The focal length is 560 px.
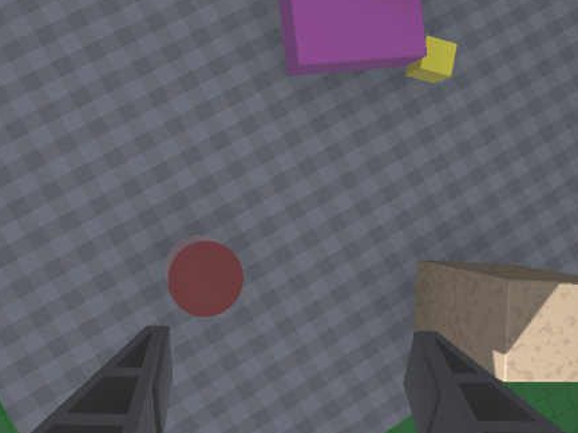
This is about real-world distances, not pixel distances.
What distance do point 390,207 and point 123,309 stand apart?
0.520 ft

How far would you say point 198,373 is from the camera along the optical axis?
29.9cm

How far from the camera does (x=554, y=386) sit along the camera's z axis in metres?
0.35

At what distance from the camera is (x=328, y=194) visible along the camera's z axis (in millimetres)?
315

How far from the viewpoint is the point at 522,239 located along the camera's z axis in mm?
345

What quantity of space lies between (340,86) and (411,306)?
0.437 feet

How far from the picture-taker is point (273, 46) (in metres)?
0.30

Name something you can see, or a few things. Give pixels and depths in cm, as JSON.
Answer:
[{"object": "box", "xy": [529, 320], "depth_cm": 25.0}, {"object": "block", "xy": [352, 24], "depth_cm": 28.8}, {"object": "cylinder", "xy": [204, 275], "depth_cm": 25.4}]

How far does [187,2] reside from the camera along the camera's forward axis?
0.29 m

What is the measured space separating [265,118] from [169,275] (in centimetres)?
10.6

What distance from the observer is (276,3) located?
0.30 m

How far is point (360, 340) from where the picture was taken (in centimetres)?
32.1

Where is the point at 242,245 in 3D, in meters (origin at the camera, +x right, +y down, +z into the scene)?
(-0.025, 0.016, 0.303)

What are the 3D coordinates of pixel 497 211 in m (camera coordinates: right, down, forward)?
(0.124, -0.003, 0.341)
